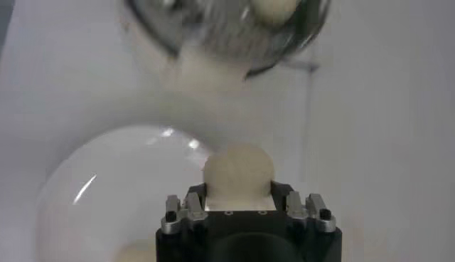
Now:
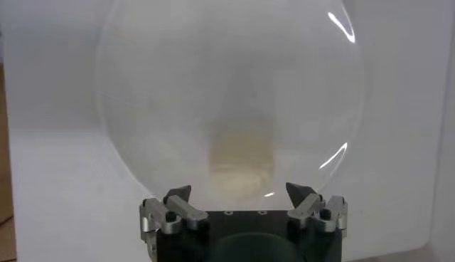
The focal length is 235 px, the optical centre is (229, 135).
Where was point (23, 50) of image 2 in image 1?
out of view
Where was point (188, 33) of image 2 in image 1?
[110, 179]
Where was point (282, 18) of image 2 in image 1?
[178, 169]
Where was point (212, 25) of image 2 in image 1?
[128, 174]
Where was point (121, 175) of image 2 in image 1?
out of view
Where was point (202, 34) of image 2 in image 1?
[120, 179]
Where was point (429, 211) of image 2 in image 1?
out of view
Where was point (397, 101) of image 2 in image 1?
hidden
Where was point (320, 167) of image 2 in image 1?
out of view
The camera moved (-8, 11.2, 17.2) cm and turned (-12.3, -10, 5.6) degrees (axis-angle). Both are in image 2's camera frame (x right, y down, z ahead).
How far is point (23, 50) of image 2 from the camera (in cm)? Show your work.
In image 1: out of view, so can't triangulate
Depth by eye ~ 22.5 cm
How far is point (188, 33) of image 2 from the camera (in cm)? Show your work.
In image 1: (110, 179)
Lens distortion: small
Without the rotation = (110, 179) rotated by (12.3, 10, -5.6) degrees = (162, 135)
Disparity in y = 135 - 33 = 102 px
Pixels from centre = 135 - 135 = 0 px
Depth = (focal length * move down - pixels from centre * move ahead) / disparity = (235 * 11.2 - 0 * 17.2) / 102 = (2632 - 0) / 102 = 2632 / 102 = 25.8 cm
